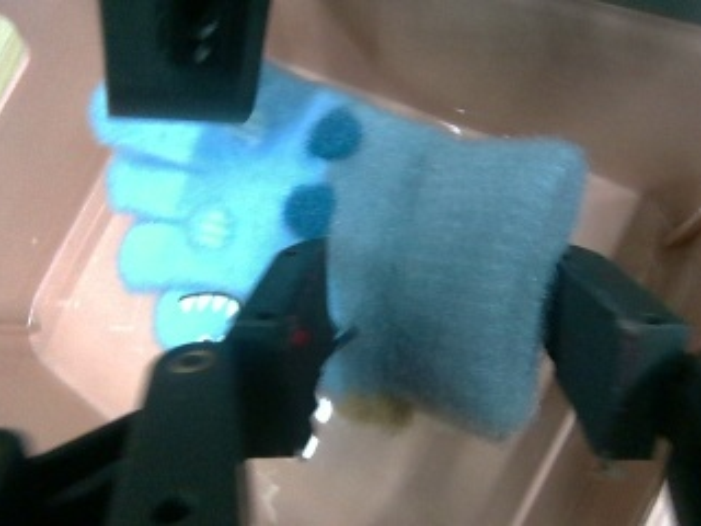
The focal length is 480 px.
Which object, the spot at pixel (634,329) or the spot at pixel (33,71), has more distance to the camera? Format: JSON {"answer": "spot at pixel (33,71)"}
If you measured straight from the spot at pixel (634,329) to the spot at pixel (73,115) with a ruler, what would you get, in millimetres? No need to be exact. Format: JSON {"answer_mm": 241}
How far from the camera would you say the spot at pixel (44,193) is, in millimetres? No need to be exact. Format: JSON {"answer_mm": 228}
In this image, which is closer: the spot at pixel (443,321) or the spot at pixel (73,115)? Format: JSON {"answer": "spot at pixel (443,321)"}
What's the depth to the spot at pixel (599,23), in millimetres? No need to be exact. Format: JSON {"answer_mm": 98}
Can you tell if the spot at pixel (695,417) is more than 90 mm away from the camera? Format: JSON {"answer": false}
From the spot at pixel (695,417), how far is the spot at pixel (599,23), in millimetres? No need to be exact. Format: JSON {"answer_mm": 82}
